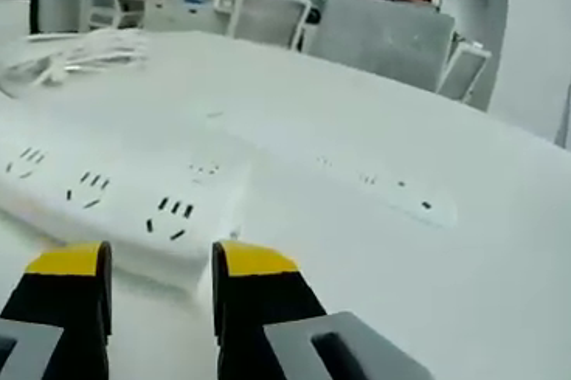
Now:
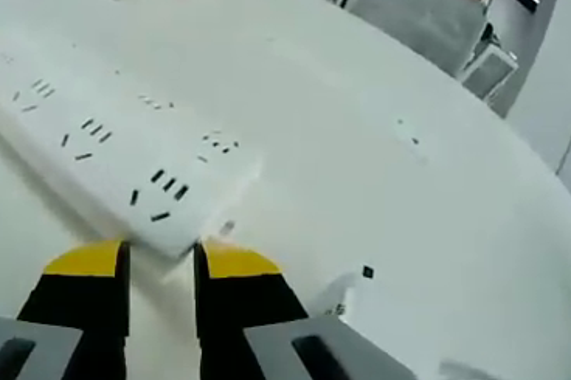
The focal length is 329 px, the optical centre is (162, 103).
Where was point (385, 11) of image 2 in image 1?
[343, 42]
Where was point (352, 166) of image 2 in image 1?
[343, 287]
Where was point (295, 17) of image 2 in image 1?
[243, 77]
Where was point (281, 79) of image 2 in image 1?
[225, 172]
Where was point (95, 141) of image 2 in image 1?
moved
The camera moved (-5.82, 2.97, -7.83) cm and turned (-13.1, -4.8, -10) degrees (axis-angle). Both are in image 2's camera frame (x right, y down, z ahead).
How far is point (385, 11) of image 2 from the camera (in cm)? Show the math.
Same point in image 1: (343, 42)
Lens distortion: too large to triangulate
Depth by eye ≈ 84.4 cm
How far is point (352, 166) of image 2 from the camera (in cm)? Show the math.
Same point in image 1: (343, 287)
Lens distortion: too large to triangulate
Depth by eye ≈ 21.9 cm
